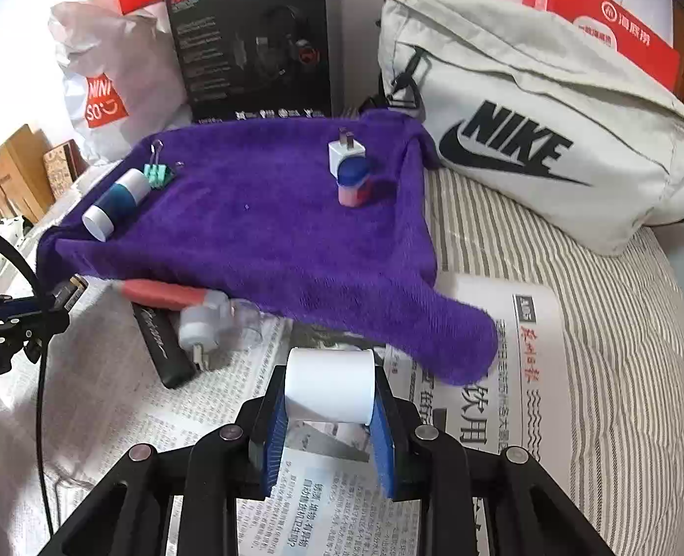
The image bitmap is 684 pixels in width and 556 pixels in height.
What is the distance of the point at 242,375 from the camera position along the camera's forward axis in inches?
6.04

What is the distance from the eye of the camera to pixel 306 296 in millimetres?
156

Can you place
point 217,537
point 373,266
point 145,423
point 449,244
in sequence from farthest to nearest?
point 449,244 > point 373,266 > point 145,423 > point 217,537

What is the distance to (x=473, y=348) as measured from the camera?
135mm

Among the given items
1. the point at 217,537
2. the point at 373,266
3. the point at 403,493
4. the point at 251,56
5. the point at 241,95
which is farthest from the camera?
the point at 241,95

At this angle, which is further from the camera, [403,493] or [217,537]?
[403,493]

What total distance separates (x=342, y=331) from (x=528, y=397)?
114 millimetres

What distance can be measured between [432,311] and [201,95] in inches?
16.23

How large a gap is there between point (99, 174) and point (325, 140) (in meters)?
0.365

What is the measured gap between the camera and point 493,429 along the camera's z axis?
0.127 m

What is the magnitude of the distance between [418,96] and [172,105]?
34.0 cm

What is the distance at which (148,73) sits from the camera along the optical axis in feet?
0.892

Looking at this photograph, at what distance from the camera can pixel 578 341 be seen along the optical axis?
15.9cm

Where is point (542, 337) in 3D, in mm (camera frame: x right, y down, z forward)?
(123, 34, 154)

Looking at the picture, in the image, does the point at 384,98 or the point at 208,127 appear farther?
the point at 384,98

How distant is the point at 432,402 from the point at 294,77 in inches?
14.55

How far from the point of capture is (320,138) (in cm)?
28.6

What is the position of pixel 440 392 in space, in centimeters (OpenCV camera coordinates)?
(5.2, 5.9, 14.4)

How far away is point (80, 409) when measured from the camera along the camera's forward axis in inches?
5.07

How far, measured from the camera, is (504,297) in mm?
174

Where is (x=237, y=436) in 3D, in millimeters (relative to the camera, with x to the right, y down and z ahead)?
(-28, 42, 70)

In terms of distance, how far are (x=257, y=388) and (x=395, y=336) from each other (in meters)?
0.078

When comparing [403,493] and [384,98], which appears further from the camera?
[384,98]
